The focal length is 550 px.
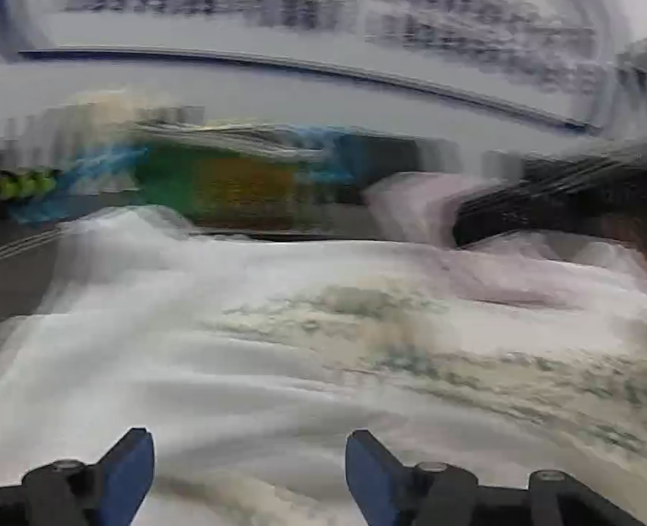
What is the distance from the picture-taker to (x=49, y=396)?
0.860 ft

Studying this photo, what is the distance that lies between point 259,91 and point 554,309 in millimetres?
2258

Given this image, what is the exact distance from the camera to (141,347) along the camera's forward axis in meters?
0.339

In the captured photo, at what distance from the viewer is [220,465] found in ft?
0.755

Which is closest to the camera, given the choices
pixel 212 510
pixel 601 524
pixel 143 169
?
pixel 601 524

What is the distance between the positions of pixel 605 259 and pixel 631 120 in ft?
10.251

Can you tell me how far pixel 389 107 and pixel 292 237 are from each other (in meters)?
2.187

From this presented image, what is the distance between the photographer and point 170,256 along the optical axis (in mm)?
523

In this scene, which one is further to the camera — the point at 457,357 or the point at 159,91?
the point at 159,91

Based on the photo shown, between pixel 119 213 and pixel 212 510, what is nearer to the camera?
pixel 212 510

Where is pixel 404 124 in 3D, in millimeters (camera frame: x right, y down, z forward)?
(447, -751, 2870)

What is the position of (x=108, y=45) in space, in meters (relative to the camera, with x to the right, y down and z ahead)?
(-1.001, -1.082, 2.336)

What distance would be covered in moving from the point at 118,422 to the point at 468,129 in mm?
3008

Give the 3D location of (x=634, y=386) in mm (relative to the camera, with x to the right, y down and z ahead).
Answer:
(242, 87, 359)

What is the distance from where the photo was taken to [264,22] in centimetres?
252.5

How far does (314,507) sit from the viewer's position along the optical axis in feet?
0.721

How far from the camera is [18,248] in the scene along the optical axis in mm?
582

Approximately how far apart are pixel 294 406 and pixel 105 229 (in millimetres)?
275

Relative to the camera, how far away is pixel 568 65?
307.9 cm

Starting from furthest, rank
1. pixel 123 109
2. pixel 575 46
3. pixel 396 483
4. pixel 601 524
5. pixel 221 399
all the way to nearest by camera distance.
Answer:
pixel 575 46, pixel 123 109, pixel 221 399, pixel 396 483, pixel 601 524

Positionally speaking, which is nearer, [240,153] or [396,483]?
[396,483]

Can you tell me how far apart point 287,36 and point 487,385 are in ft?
8.363

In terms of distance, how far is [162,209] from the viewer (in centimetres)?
77.0
